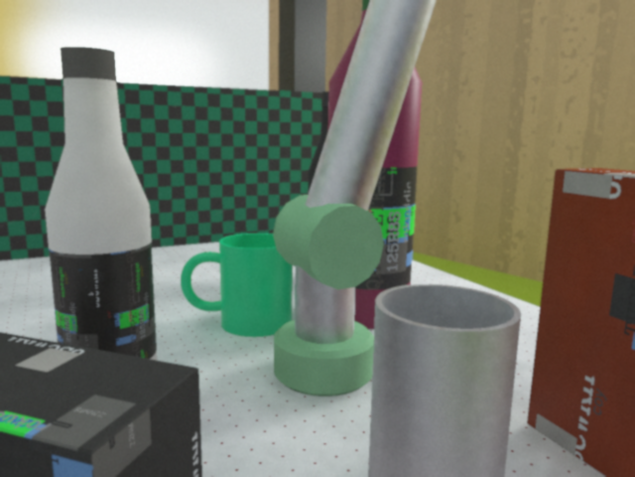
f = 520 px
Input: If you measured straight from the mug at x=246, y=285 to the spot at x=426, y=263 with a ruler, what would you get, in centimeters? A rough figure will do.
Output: 355 cm
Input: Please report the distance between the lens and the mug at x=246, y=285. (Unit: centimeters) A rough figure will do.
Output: 46 cm
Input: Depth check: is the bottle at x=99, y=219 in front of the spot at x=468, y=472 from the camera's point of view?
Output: No
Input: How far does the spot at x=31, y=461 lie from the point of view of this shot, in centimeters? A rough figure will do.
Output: 19 cm
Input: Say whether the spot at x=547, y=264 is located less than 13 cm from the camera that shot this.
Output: No
